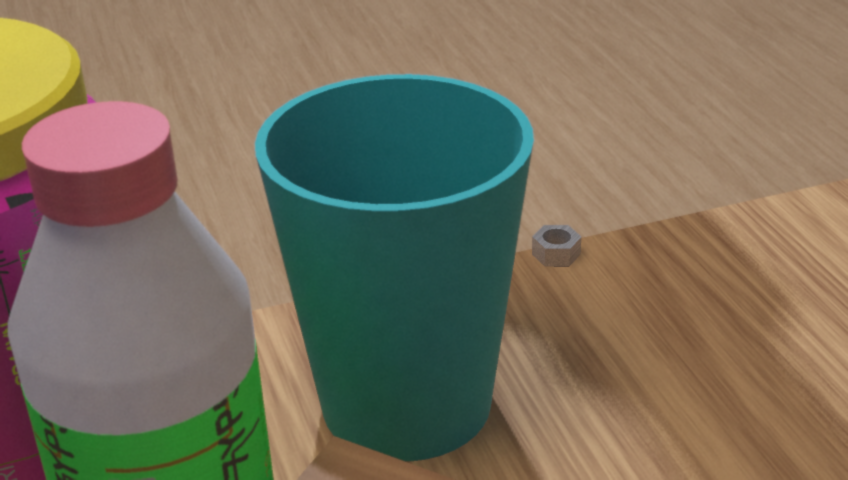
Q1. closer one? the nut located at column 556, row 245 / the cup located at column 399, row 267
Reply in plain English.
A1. Of the nut located at column 556, row 245 and the cup located at column 399, row 267, the lower depth value goes to the cup.

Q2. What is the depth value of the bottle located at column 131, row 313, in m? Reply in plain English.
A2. Measured from the camera, the bottle located at column 131, row 313 is 0.260 meters away.

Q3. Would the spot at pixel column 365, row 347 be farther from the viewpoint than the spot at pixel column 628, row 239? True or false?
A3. false

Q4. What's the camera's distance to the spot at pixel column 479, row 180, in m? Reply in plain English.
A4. From the lens, the spot at pixel column 479, row 180 is about 0.384 meters away.

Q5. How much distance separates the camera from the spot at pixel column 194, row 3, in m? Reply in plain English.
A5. Along the camera's viewing axis, the spot at pixel column 194, row 3 is 2.397 meters out.

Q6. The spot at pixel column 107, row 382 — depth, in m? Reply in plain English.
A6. The distance between the camera and the spot at pixel column 107, row 382 comes out to 0.261 meters.

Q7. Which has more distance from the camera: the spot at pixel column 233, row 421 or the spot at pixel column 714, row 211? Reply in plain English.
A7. In this photo, of the spot at pixel column 714, row 211 and the spot at pixel column 233, row 421, the more distant one is the spot at pixel column 714, row 211.

